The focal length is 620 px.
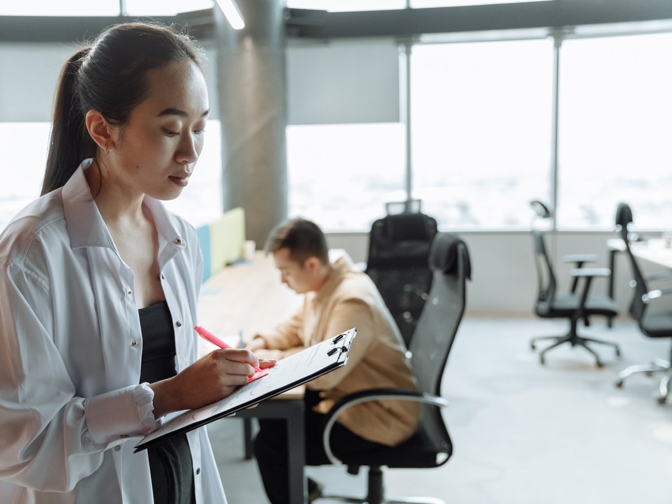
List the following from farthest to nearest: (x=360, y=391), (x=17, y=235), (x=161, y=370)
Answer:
(x=360, y=391) → (x=161, y=370) → (x=17, y=235)

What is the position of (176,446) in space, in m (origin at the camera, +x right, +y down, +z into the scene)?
(-0.29, 0.36, 1.14)

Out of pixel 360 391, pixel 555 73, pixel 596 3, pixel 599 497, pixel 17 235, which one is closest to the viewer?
pixel 17 235

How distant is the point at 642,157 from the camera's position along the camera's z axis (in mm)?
5679

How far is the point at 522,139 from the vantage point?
5.83 m

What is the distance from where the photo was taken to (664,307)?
545cm

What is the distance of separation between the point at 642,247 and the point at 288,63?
3.34m

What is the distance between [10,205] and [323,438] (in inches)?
45.4

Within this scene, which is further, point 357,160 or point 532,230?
point 357,160

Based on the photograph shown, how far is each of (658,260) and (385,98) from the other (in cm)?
280

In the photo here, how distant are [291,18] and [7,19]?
3764 millimetres

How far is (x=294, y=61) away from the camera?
5719 millimetres

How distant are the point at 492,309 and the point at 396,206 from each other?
89.9 inches

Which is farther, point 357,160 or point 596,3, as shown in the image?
point 357,160

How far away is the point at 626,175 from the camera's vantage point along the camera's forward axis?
5.73 m

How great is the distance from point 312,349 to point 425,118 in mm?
5097

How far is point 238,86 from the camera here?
4516mm

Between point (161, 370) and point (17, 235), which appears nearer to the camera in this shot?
point (17, 235)

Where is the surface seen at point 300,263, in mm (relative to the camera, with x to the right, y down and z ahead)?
(-125, 40, 2142)

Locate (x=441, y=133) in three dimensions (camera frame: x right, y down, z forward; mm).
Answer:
(997, -1123, 5888)

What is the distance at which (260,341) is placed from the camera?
2270 millimetres

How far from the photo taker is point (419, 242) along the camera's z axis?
11.3ft

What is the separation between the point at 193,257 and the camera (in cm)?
124
